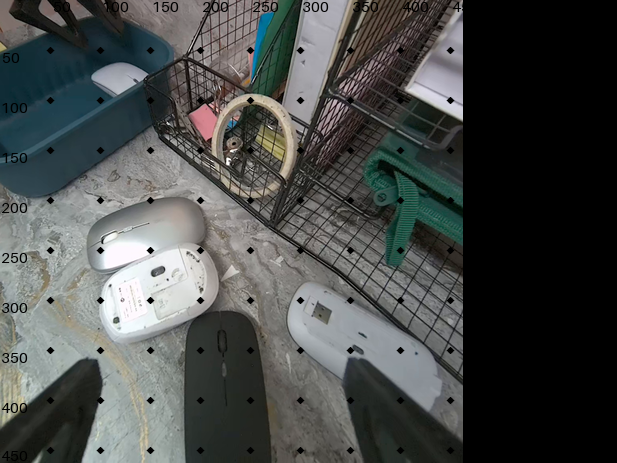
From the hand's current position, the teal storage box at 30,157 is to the left.
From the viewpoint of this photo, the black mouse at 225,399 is 186 mm away.
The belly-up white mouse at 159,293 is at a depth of 216 mm.
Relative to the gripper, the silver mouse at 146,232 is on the left.
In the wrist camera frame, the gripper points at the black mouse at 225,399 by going down.
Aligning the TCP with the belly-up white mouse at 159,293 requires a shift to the left.
